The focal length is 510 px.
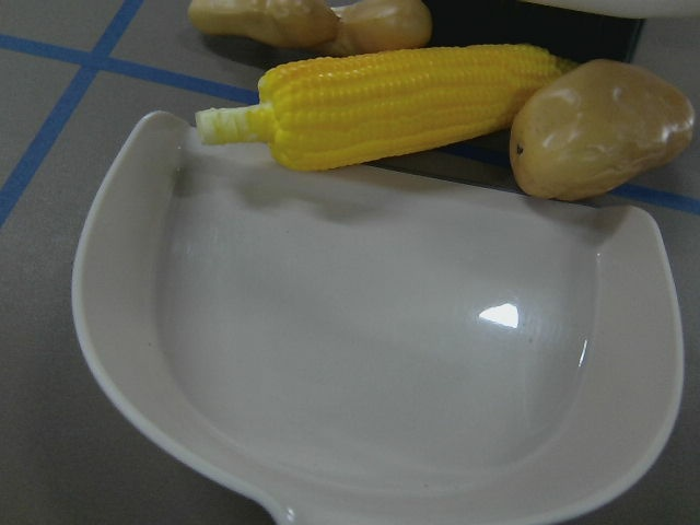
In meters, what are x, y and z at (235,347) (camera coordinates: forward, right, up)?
(0.214, -0.048, -0.034)

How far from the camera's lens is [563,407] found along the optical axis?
21.6cm

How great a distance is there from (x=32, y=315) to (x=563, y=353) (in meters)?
0.229

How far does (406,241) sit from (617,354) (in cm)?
10.5

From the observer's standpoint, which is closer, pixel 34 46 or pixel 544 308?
pixel 544 308

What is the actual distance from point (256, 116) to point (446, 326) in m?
0.126

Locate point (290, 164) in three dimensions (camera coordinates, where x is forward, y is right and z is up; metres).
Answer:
(0.233, -0.028, 0.046)

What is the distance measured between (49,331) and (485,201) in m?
0.207

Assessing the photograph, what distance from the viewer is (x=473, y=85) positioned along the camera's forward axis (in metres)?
0.242

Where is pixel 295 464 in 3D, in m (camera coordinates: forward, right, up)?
(0.196, -0.021, -0.076)

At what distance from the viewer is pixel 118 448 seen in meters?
0.193

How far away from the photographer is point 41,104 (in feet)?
0.856

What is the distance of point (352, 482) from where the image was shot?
0.194 metres

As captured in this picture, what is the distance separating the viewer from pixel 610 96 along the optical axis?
0.741 ft

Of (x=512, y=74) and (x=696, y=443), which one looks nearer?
(x=696, y=443)

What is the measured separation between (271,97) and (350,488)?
0.165 metres

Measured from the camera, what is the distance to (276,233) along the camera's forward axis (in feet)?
0.786

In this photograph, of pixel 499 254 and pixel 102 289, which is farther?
pixel 499 254

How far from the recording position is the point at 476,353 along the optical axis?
223mm

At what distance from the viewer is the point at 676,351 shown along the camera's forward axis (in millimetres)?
203

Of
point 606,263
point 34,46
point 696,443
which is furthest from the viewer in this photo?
point 34,46

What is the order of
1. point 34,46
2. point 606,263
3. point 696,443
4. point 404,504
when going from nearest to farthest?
point 404,504, point 696,443, point 606,263, point 34,46

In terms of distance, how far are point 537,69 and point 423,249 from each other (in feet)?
0.350
